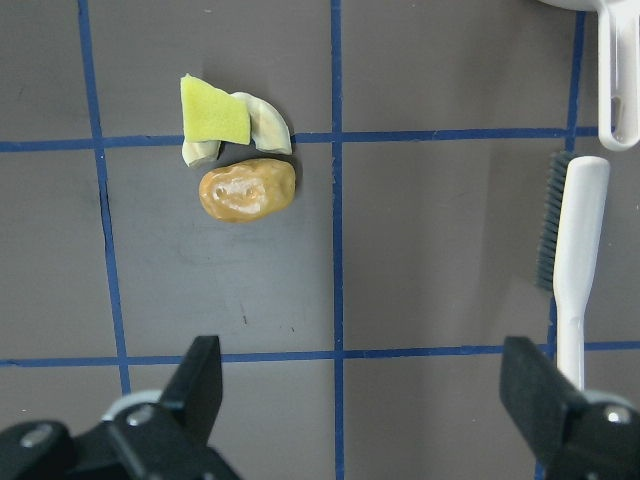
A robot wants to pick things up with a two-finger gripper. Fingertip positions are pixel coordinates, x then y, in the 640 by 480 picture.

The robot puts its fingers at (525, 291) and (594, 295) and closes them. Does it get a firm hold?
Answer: Yes

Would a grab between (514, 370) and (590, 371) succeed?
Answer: No

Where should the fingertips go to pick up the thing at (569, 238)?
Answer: [[529, 255], [596, 267]]

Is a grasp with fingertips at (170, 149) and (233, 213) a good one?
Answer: No

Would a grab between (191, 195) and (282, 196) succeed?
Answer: No

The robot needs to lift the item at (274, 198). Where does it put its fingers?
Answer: [[213, 159], [275, 223]]

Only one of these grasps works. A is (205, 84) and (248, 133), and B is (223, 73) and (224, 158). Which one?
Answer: B

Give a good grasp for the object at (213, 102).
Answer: [[219, 72], [227, 157]]

